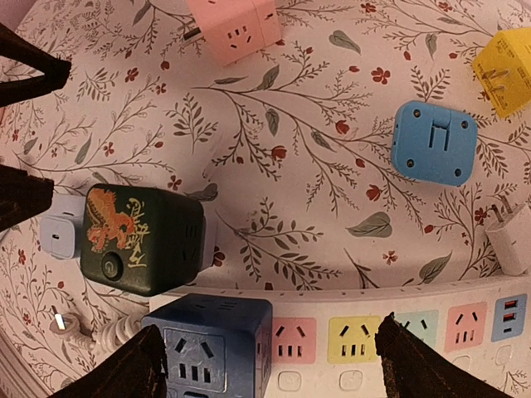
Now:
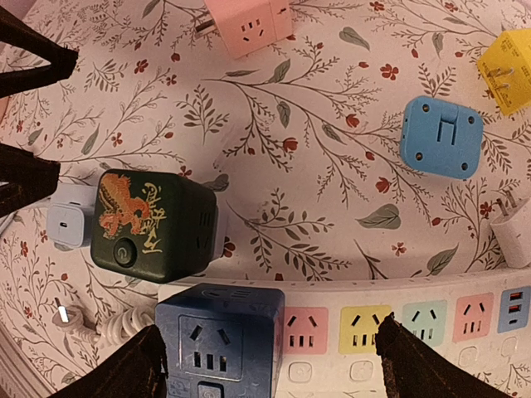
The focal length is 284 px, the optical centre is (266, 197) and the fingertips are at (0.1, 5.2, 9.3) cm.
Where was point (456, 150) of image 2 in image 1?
[449, 156]
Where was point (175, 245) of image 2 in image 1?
[159, 259]
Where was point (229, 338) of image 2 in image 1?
[211, 351]
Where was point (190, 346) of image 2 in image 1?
[175, 357]
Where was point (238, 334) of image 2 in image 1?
[220, 347]
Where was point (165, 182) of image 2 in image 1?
[148, 197]
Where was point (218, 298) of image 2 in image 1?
[204, 310]
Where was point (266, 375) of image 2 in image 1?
[249, 387]
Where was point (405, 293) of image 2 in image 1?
[394, 303]
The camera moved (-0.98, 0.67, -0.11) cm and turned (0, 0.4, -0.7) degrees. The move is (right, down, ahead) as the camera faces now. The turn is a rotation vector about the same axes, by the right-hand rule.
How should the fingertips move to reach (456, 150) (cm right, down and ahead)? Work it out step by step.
Match in image 1: (449, 156)
Lens distortion: too large to triangulate
Estimated depth ≈ 17.5 cm
Right of the camera ≈ 14.0 cm
Down from the camera ≈ -3.4 cm
From the fingertips = (right, down, depth) − fingertips = (14.0, -3.4, 17.5) − (0.1, 5.2, 9.3) = (13.9, -8.6, 8.2) cm
Is that point where the fingertips would close? no
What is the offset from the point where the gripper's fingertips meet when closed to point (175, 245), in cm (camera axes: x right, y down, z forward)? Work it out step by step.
Match in image 1: (159, 259)
Lens distortion: too large to triangulate
Estimated depth ≈ 13.1 cm
Right of the camera ≈ -4.4 cm
Down from the camera ≈ 2.3 cm
From the fingertips = (right, down, depth) − fingertips = (-4.4, 2.3, 13.1) − (0.1, 5.2, 9.3) = (-4.5, -2.9, 3.8) cm
Is that point where the fingertips would close? no
